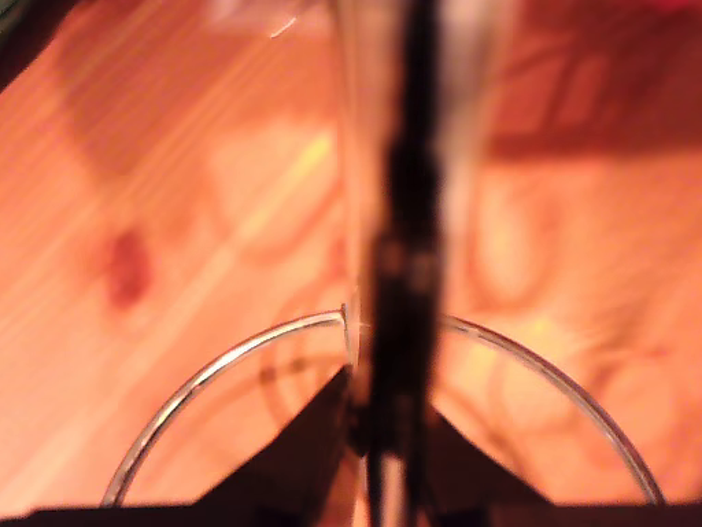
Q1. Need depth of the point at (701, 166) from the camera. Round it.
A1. Roughly 24 cm from the viewpoint.

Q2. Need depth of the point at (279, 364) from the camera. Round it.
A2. Roughly 22 cm from the viewpoint.

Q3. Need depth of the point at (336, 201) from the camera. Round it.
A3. Roughly 24 cm from the viewpoint.

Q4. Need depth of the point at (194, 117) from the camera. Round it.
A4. Roughly 24 cm from the viewpoint.

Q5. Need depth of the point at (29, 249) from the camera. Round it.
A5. Roughly 23 cm from the viewpoint.

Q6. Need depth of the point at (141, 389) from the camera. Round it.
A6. Roughly 22 cm from the viewpoint.

